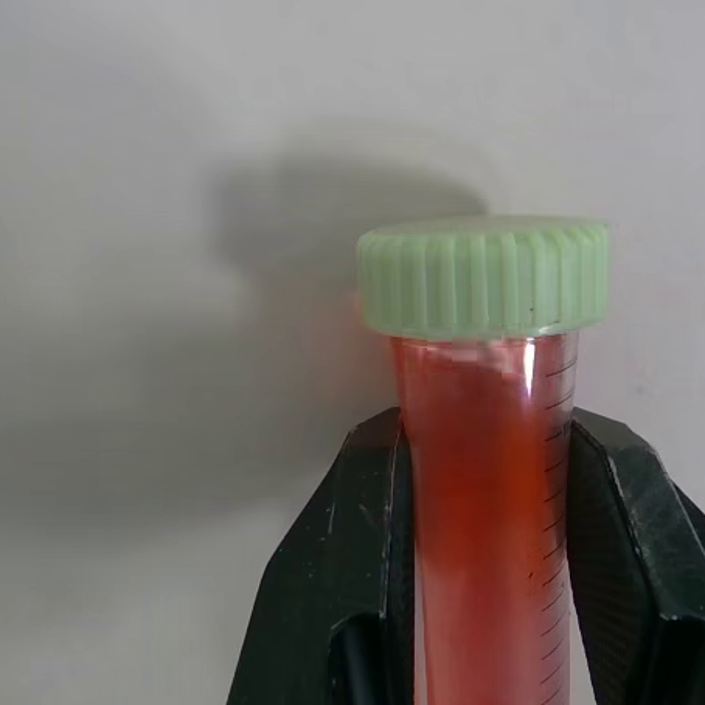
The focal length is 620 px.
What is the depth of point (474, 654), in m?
0.10
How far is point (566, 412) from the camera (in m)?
0.09
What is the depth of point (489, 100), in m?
0.10
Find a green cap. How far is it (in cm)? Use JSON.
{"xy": [463, 278], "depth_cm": 7.5}
